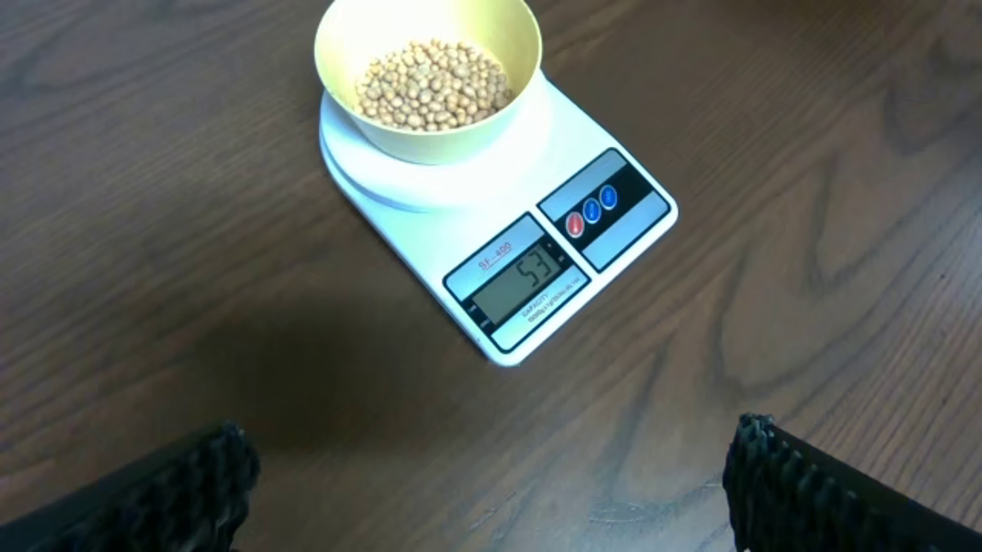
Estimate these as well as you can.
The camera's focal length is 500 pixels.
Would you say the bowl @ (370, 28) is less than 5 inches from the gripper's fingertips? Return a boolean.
false

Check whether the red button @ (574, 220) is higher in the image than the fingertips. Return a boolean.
True.

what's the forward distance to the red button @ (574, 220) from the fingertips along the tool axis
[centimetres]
That'd be 20.9 centimetres.

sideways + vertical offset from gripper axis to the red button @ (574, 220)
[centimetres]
Move 4.7 centimetres right and 2.7 centimetres down.

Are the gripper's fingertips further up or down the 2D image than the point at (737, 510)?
The gripper's fingertips are further up in the 2D image.

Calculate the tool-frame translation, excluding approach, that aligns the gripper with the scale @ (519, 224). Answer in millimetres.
To line the gripper up with the scale @ (519, 224) in its own frame, it should move 14 millimetres right and 28 millimetres down.

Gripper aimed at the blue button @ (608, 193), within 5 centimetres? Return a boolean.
false

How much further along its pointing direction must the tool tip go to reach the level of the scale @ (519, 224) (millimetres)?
Around 202 millimetres forward.

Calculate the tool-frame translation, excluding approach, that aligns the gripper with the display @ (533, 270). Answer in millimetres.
It's 22 millimetres right and 49 millimetres down in the gripper's frame.

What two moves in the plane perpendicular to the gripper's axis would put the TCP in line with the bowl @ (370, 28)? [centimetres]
The sideways and vertical offset from the gripper's axis to the bowl @ (370, 28) is 7.2 centimetres left and 7.5 centimetres up.

